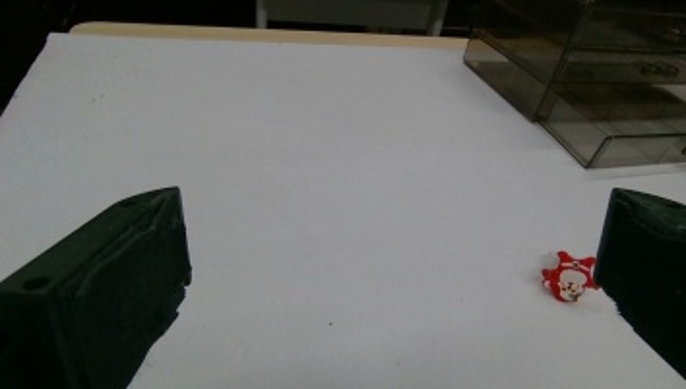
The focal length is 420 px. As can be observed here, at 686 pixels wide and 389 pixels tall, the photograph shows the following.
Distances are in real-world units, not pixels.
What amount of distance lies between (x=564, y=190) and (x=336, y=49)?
0.27m

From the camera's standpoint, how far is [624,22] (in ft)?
1.07

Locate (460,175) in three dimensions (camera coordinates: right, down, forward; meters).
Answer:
(0.083, -0.014, 0.293)

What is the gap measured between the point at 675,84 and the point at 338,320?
408mm

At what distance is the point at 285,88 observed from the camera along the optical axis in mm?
361

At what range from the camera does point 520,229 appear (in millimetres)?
255

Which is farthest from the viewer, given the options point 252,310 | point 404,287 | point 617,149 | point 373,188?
point 617,149

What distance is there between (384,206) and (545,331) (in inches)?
4.36

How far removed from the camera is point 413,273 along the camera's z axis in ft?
0.71

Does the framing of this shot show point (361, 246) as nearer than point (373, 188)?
Yes

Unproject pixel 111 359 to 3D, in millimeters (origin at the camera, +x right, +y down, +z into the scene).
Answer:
(-36, 26, 67)

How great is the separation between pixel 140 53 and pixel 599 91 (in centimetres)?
43.3

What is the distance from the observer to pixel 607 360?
18.9 cm

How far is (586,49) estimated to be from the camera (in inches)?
13.15

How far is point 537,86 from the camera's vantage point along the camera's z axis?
0.36 meters

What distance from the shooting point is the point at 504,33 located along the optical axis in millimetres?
397

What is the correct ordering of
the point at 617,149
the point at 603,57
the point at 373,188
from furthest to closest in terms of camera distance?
the point at 603,57 → the point at 617,149 → the point at 373,188

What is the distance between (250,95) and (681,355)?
322 mm

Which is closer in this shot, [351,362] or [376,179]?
[351,362]

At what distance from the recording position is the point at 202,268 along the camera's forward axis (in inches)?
8.04

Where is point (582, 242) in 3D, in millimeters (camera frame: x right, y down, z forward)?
(149, 30, 253)

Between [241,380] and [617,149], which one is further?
[617,149]

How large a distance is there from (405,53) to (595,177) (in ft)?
0.80
